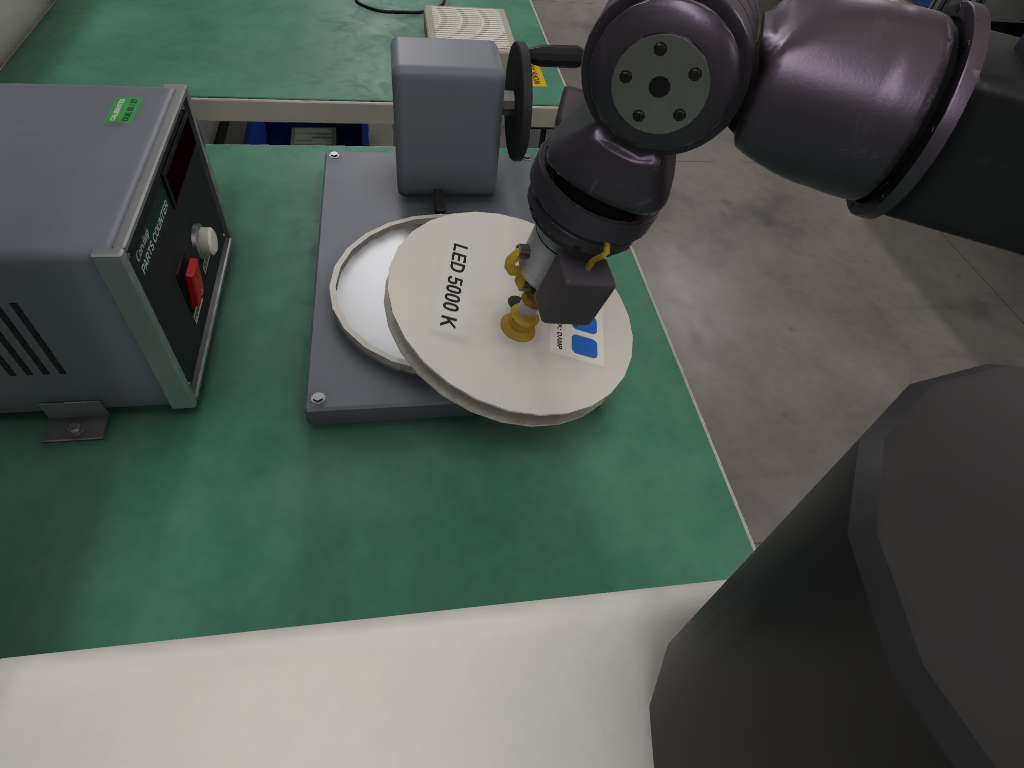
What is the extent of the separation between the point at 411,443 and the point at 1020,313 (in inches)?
87.84

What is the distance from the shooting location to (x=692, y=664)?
6.6 cm

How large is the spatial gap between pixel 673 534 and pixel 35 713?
0.41 metres

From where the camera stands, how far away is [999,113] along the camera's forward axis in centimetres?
22.1

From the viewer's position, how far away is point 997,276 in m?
2.04

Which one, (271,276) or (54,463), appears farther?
(271,276)

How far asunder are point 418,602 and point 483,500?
84mm

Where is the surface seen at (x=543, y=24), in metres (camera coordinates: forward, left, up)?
(3.008, -0.153, 1.745)

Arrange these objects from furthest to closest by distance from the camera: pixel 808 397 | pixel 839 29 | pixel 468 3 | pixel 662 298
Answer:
pixel 662 298
pixel 808 397
pixel 468 3
pixel 839 29

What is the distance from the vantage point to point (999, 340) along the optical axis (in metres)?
1.84

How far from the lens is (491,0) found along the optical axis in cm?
103.6

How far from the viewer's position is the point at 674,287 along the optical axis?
6.074ft

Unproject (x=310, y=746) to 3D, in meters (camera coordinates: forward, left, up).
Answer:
(0.072, 0.023, -0.042)

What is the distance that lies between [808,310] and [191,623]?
1858 mm

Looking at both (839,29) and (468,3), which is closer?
(839,29)

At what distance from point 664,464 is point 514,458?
0.380ft

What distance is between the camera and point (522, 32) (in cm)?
96.5

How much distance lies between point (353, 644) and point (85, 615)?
385 mm

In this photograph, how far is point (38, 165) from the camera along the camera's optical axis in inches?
15.52

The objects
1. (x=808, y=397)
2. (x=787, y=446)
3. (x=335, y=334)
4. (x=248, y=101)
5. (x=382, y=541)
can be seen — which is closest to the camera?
(x=382, y=541)

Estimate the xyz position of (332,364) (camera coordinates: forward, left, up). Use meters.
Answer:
(0.482, 0.140, 0.015)

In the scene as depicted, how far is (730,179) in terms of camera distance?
2.27m

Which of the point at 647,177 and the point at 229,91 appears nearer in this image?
the point at 647,177
